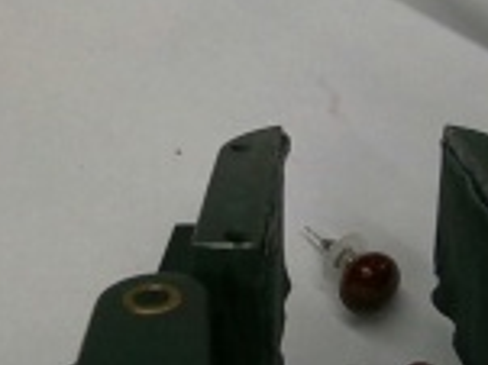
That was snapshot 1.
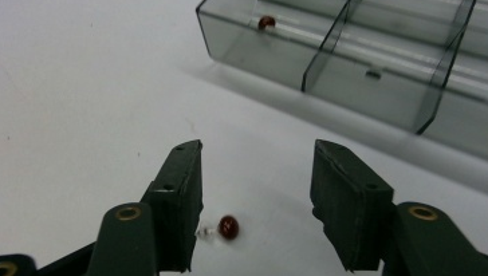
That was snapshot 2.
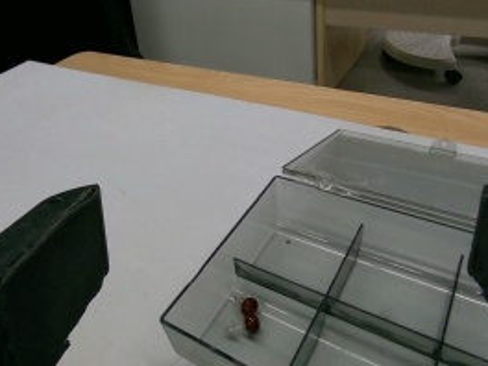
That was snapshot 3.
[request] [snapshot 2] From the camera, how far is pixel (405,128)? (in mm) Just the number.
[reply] 151
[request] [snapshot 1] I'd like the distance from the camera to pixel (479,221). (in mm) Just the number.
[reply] 79
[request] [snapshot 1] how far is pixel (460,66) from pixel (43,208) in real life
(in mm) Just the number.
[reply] 91
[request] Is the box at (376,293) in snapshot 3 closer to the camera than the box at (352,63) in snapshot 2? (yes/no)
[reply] no
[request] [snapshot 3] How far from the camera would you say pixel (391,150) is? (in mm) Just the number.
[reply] 345
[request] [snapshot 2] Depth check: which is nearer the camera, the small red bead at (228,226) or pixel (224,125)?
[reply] small red bead at (228,226)
